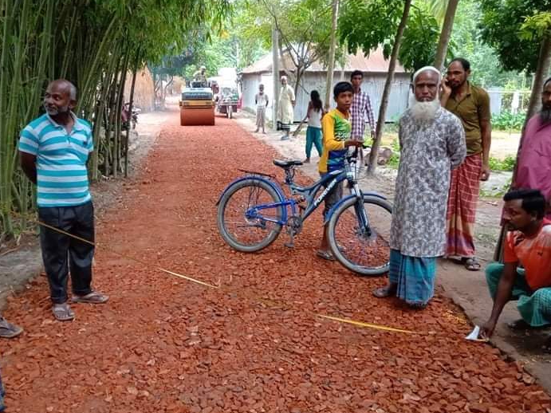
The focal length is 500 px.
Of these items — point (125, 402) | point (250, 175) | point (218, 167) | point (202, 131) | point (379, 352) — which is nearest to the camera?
point (125, 402)

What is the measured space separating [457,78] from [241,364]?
3.05 metres

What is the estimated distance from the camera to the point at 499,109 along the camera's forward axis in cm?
2408

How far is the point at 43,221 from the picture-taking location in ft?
10.8

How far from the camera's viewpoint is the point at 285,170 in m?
4.84

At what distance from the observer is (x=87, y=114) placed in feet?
23.4

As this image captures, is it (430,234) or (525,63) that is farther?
(525,63)

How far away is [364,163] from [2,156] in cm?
723

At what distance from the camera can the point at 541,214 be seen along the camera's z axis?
3.09 m

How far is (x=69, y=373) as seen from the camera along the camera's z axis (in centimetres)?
281

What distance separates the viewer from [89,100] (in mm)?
7037

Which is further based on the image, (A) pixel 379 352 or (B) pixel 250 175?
(B) pixel 250 175

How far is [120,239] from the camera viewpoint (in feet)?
18.0

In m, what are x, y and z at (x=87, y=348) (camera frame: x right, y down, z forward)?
(-1.19, 0.90, 3.10)

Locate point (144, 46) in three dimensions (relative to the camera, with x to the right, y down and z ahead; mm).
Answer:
(-2136, -2608, 8038)

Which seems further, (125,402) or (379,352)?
(379,352)

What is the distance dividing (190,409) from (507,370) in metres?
1.84

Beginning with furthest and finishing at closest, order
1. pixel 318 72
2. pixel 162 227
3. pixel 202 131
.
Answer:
pixel 318 72 → pixel 202 131 → pixel 162 227

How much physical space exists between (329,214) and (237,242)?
1.08 meters

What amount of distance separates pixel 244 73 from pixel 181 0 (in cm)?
2578

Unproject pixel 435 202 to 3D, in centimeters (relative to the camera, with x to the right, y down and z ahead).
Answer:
(113, -3, 359)

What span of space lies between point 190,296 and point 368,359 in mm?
1533

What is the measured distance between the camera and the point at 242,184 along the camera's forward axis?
15.9 ft
